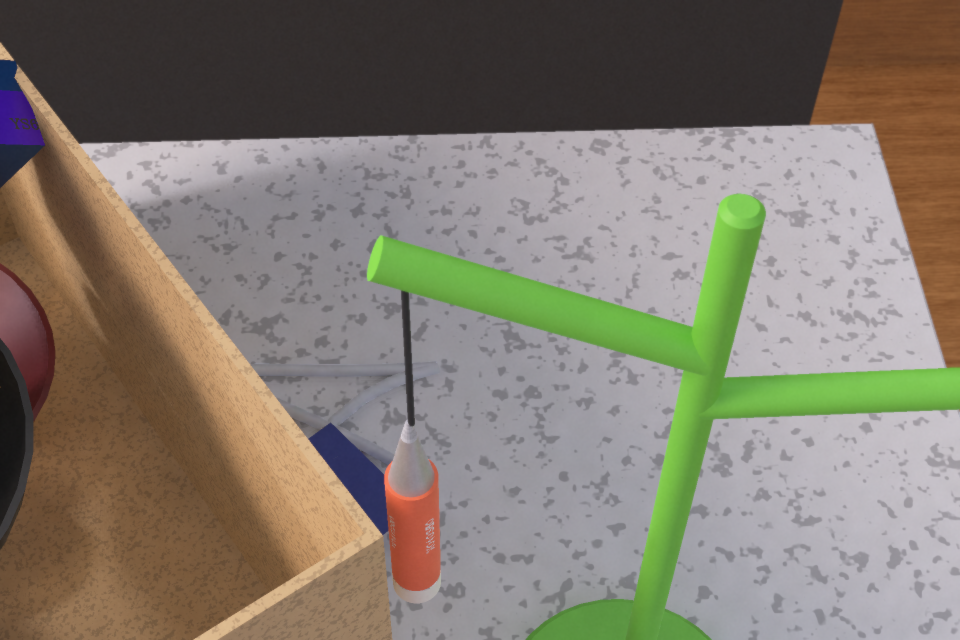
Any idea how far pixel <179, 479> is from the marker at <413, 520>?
27.2 cm
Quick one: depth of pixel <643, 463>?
75.2 cm
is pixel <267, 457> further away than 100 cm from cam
nope
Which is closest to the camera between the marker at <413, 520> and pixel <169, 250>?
the marker at <413, 520>
